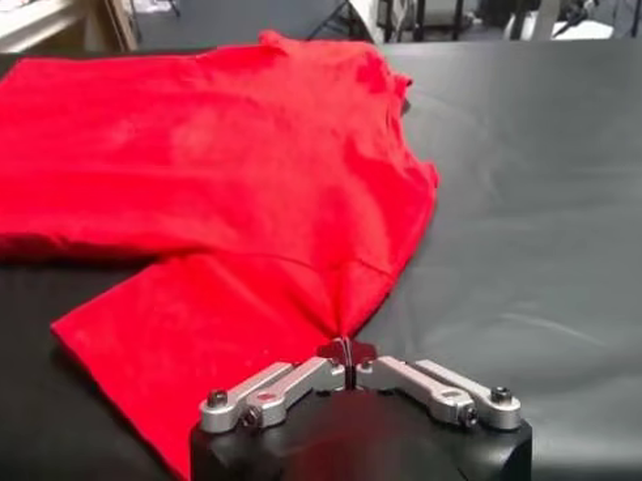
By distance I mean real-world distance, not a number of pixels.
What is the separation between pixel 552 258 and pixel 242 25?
3950mm

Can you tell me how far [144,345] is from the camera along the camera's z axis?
23.8 centimetres

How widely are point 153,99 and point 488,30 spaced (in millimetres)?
3412

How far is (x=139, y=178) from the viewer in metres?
0.350

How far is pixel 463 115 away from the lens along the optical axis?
1.434 feet

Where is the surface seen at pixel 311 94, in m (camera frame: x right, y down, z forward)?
(-0.010, -0.162, 0.480)

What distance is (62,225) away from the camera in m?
0.306

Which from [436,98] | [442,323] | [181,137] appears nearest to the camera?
[442,323]

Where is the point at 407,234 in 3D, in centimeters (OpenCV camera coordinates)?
(5.9, -0.4, 29.2)

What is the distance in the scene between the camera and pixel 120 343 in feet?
0.784

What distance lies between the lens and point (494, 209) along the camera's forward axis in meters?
0.324

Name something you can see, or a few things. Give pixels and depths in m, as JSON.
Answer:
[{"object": "red fabric", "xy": [296, 196], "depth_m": 0.333}]

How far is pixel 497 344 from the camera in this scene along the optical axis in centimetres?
23.7

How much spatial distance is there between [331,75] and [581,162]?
0.293 m

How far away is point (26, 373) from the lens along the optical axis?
236 millimetres

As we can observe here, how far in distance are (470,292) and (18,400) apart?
26.0 cm

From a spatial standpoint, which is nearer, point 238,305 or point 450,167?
point 238,305
